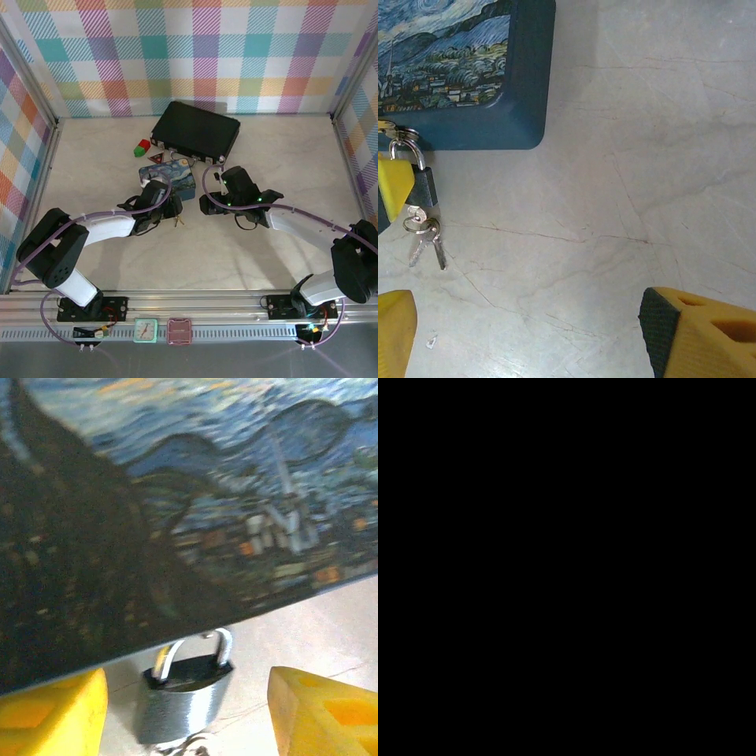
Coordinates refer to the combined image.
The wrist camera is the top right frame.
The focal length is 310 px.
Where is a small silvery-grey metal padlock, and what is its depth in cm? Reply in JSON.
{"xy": [425, 187], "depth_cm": 21.8}
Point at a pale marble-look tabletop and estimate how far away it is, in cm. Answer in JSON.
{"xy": [630, 157], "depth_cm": 19.4}
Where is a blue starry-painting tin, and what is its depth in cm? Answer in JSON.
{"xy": [433, 47], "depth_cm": 16.4}
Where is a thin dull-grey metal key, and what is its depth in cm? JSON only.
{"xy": [438, 252], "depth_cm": 22.7}
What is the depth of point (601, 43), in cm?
21.4
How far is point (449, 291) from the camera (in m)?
0.218
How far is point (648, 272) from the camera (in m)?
0.178
